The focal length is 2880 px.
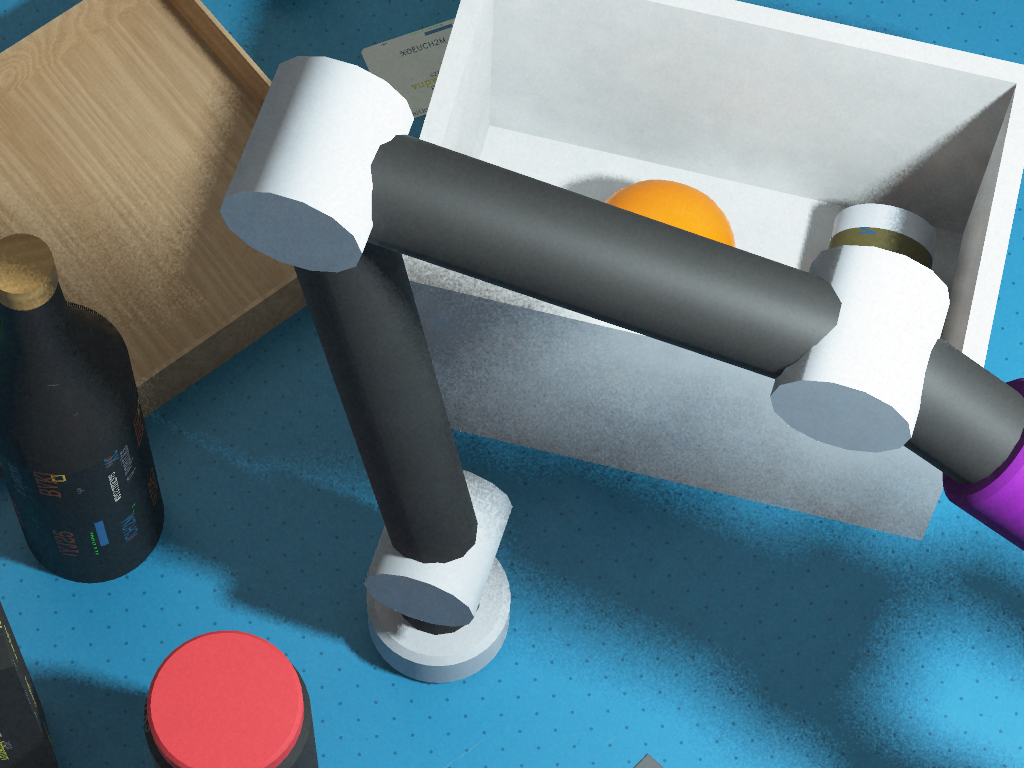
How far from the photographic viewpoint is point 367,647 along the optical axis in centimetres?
152.5

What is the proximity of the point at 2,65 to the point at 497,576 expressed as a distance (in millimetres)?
416

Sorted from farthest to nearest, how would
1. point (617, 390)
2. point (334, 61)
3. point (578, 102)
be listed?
point (578, 102), point (617, 390), point (334, 61)

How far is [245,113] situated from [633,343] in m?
0.34

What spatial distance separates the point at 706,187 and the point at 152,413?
339 mm

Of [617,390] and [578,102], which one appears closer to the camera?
[617,390]

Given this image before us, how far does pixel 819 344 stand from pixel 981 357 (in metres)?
0.31

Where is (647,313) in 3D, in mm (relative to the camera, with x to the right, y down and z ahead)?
(52, -27, 1117)

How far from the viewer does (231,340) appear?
1576 millimetres

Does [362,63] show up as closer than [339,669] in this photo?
No

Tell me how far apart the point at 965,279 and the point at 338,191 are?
534 millimetres

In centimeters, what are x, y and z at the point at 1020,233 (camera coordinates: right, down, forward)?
(28.9, -8.5, 163.7)

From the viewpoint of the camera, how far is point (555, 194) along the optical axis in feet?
3.65

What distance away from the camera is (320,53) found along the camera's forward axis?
65.96 inches

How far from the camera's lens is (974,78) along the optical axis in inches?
58.51

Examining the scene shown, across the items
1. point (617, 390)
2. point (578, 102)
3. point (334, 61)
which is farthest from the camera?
point (578, 102)

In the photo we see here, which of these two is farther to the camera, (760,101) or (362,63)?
(362,63)

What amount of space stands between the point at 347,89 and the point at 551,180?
21.80 inches

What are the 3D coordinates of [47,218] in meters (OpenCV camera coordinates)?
(-0.261, -0.093, 1.623)

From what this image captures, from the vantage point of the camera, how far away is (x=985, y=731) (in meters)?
1.51

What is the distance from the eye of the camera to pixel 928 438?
3.762 ft

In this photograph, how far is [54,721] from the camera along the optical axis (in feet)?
4.93

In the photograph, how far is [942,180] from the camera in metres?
1.58
